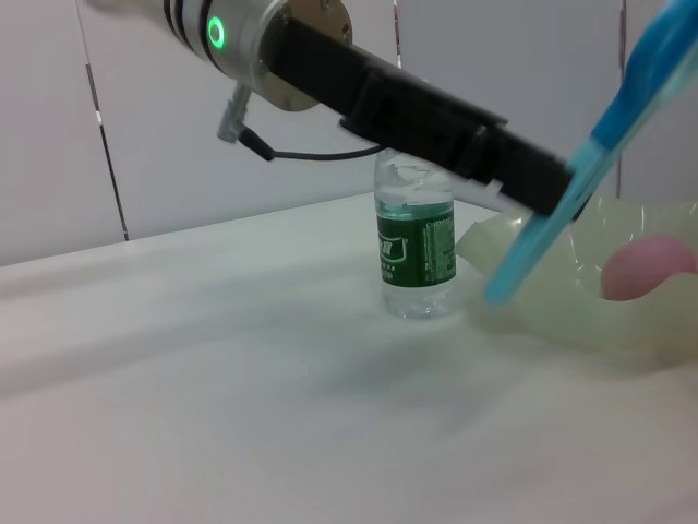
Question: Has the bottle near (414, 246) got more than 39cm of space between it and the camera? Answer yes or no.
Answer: yes

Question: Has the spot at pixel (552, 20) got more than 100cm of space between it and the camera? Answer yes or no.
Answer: no

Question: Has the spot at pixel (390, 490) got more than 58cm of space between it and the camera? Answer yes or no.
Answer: no

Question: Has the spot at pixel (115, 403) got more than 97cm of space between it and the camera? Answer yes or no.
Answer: no

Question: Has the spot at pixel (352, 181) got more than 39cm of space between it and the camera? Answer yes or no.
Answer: yes

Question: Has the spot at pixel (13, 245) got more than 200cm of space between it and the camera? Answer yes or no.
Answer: no

